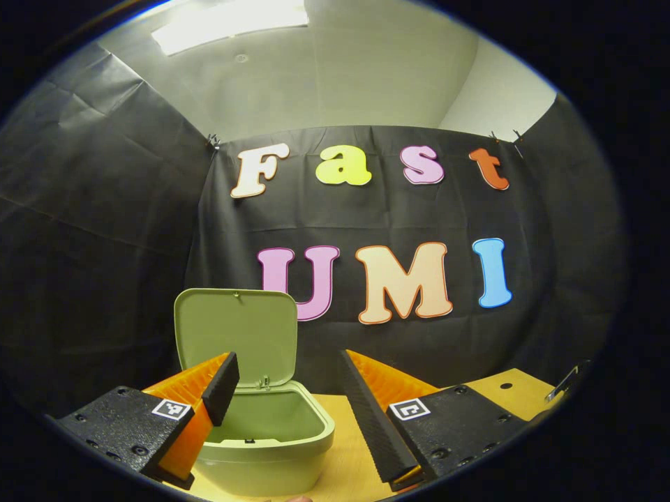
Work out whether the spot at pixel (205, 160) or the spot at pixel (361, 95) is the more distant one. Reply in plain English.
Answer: The spot at pixel (361, 95).
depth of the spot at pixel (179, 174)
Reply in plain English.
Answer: 68.3 centimetres from the camera.
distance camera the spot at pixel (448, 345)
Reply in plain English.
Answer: Looks like 67.2 centimetres.
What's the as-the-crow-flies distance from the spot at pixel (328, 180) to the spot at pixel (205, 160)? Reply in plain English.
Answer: I'd say 62.6 centimetres.
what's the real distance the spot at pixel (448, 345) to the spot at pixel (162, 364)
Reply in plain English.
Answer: roughly 106.7 centimetres
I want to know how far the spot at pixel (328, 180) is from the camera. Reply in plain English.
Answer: It's about 85.5 centimetres away.
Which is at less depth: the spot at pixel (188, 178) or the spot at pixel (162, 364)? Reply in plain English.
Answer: The spot at pixel (162, 364) is in front.
